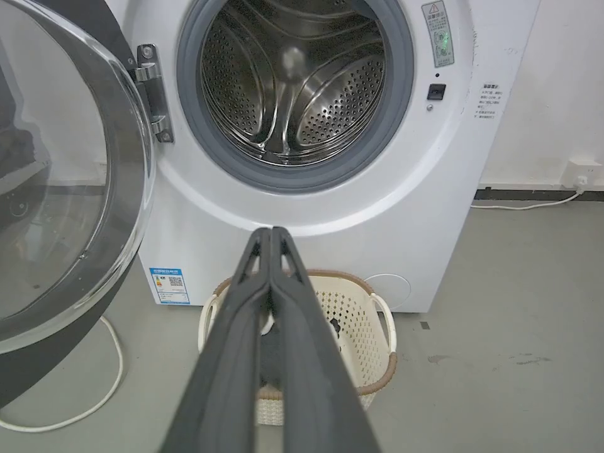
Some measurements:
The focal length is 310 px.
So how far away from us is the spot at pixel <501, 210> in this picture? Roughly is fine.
1.09 m from the camera.
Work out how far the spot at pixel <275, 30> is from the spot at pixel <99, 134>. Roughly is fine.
0.53 m
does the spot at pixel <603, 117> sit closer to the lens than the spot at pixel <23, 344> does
no
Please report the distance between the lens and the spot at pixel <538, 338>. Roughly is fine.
That's 0.68 m.
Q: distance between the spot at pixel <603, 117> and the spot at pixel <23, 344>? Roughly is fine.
Close to 1.46 m.
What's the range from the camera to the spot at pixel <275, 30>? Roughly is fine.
Approximately 0.67 m.
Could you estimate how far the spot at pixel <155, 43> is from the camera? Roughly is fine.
Roughly 0.40 m from the viewpoint.
